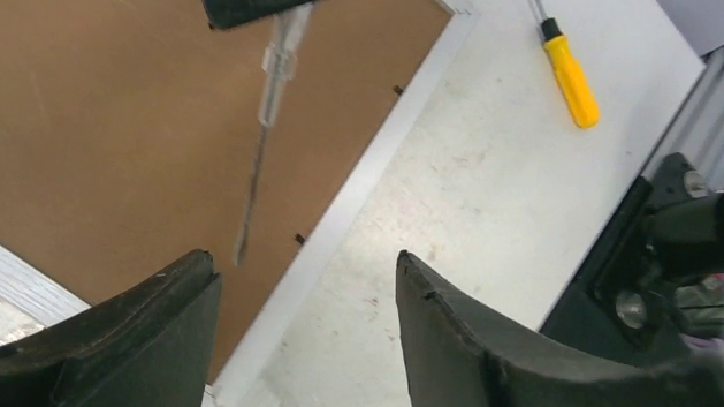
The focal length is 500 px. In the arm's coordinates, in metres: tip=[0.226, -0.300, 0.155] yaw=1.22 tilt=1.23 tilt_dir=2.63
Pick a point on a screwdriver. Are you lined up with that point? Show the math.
Screwdriver: pixel (569, 72)
Where the gripper would land if it went straight down: (215, 302)
Offset right in the picture ≈ 0.287 m
Offset up in the picture ≈ 0.209 m
Picture right, in the arm's axes = (cos(yaw), sin(yaw)) = (cos(1.22), sin(1.22)) = (0.344, 0.939)
Picture up, in the arm's axes = (-sin(yaw), cos(yaw)) = (-0.939, 0.344)
Move = offset right × picture right + offset up × picture up = 0.287 × (0.344, 0.939) + 0.209 × (-0.939, 0.344) = (-0.098, 0.341) m
Target = tip + move = (0.226, -0.300) + (-0.098, 0.341) = (0.128, 0.041) m
Distance to move = √((-0.098)² + 0.341²) = 0.355 m
Lined up (within 0.02 m)? 0.355 ≥ 0.02, so no
